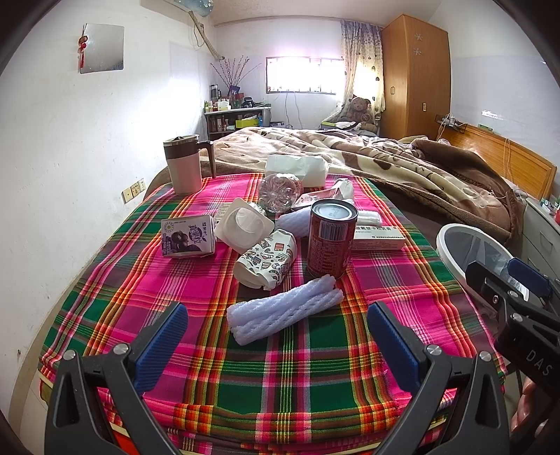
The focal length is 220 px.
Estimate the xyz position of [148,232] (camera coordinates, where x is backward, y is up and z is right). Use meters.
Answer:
(-0.340, 0.016, -0.232)

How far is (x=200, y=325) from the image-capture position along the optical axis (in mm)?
198

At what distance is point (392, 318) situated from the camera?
88 mm

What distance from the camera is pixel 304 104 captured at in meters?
2.312

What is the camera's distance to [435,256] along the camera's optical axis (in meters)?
0.273

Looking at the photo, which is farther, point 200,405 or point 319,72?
point 319,72

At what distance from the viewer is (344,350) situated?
173 millimetres

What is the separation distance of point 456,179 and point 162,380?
120.8 cm

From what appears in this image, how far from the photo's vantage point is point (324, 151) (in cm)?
94.9

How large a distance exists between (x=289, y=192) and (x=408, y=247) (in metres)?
0.207

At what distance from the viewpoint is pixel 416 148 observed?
3.571 feet

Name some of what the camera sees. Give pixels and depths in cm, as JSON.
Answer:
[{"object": "brown blanket", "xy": [403, 163], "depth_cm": 76.3}, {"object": "medicine box", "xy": [379, 239], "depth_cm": 27.9}, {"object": "purple milk carton", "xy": [187, 237], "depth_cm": 25.8}, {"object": "brown lid", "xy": [182, 150], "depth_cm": 41.0}, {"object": "plaid cloth", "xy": [175, 286], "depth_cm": 24.3}, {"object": "crushed patterned paper cup", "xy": [267, 260], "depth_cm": 24.8}]

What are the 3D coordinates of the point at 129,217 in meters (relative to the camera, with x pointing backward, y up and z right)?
(-0.386, 0.053, -0.318)

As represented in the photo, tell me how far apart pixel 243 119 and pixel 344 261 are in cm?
256.6

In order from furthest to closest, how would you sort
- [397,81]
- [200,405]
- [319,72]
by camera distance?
[319,72] → [397,81] → [200,405]

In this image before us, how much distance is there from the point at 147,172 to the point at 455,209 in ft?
6.050

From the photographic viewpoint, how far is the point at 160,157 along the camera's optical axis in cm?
149.4

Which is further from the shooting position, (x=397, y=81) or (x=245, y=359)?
(x=397, y=81)
